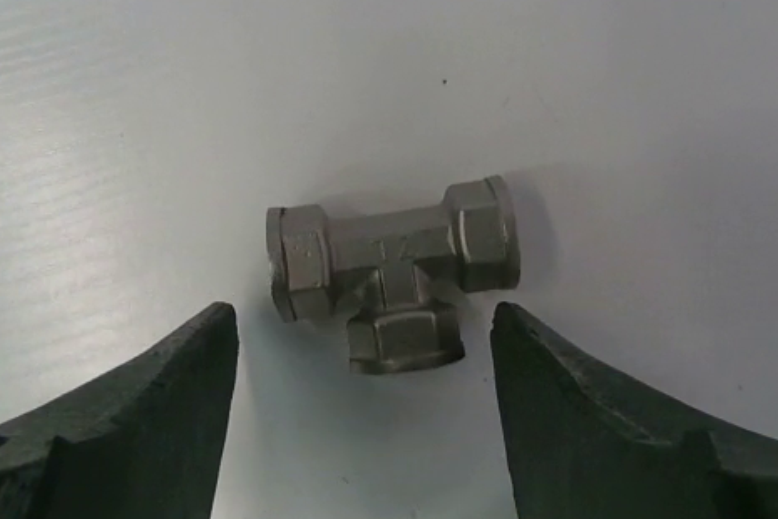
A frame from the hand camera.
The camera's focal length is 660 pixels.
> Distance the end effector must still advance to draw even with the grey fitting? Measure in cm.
0.6 centimeters
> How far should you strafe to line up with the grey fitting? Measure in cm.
right: 0.5 centimeters
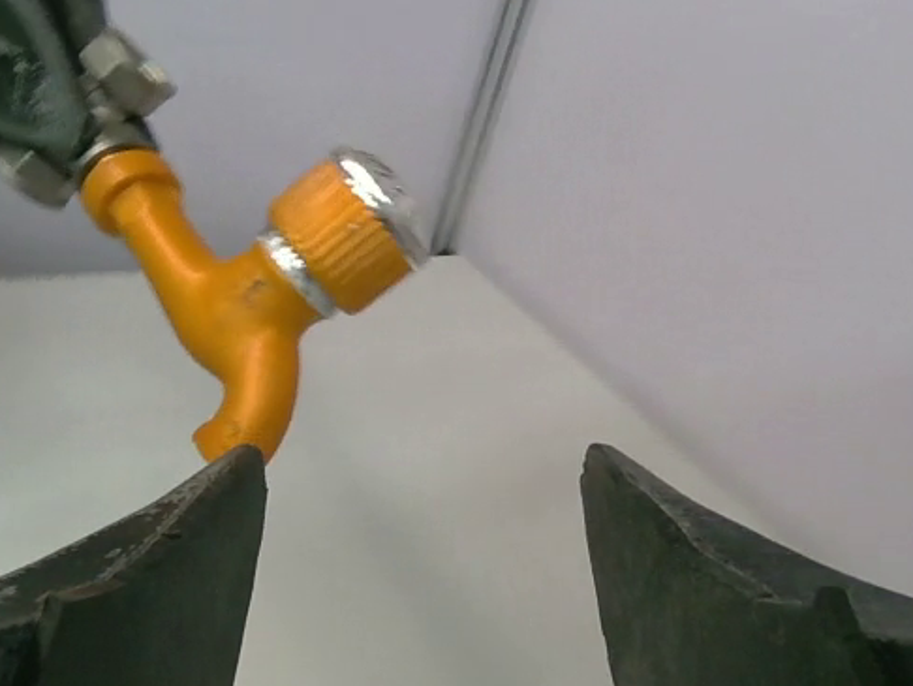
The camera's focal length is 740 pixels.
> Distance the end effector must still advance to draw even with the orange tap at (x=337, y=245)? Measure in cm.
5.7 centimeters
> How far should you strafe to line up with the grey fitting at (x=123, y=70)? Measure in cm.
left: 8.6 centimeters
